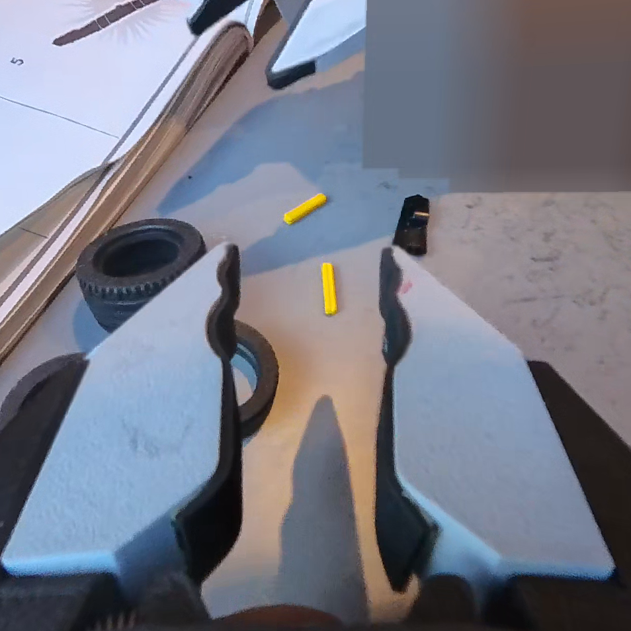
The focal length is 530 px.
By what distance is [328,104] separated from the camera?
284 millimetres

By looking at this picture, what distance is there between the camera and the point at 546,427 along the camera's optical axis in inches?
3.18

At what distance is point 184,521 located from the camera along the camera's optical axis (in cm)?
6.8

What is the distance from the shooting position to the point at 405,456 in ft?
0.251

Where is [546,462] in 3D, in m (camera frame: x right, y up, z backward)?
(0.033, -0.021, -0.076)

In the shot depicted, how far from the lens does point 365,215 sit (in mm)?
243

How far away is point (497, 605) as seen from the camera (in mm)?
66

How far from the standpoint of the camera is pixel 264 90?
0.281m

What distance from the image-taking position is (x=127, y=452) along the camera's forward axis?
0.252 ft

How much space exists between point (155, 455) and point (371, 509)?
0.114m

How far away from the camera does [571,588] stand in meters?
0.061

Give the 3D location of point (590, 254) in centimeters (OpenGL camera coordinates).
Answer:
(13.1, 2.9, -25.3)

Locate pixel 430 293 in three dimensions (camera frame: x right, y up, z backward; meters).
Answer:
(0.024, 0.005, -0.111)
